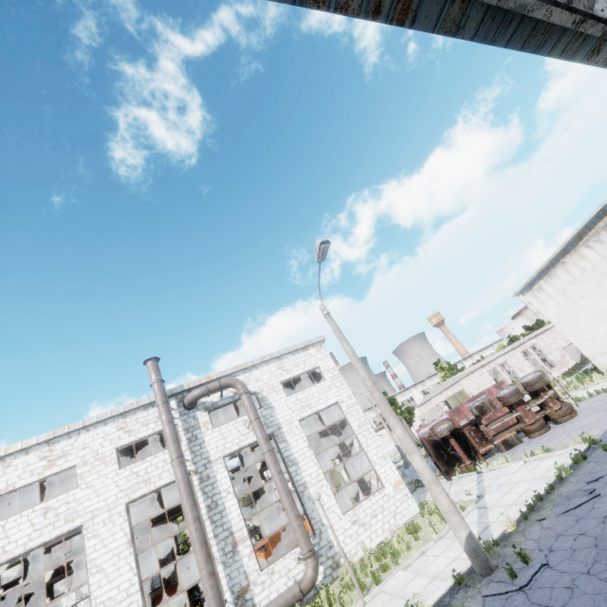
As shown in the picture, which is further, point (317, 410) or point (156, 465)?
point (317, 410)

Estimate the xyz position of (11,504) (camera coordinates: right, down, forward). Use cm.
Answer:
(-1883, 1295, 1959)

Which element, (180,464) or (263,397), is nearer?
(180,464)

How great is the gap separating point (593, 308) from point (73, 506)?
32850 millimetres

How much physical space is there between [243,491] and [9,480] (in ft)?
219

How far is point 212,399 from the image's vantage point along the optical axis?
17.3 meters

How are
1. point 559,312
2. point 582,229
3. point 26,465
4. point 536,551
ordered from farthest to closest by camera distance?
point 559,312 > point 582,229 > point 26,465 > point 536,551

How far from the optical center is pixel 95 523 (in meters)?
13.1

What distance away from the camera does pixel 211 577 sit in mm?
12039

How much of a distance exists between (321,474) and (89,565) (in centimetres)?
1056

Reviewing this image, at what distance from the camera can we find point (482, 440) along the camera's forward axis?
60.2 ft

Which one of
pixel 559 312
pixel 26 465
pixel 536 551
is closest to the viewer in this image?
pixel 536 551

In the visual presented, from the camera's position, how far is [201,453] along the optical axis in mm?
15586

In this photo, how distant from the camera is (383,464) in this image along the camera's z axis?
17281 mm

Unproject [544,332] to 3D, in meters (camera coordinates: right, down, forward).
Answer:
(30.17, 3.62, 37.94)

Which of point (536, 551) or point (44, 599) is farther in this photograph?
point (44, 599)

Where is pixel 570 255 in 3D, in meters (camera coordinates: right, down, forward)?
(19.26, -3.45, 21.89)

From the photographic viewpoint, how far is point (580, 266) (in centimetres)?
2153

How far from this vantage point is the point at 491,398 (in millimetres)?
23219

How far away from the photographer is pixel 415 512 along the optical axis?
16.2 metres

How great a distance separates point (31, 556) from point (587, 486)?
1475 inches

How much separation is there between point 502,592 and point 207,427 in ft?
44.7

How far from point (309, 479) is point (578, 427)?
531 inches
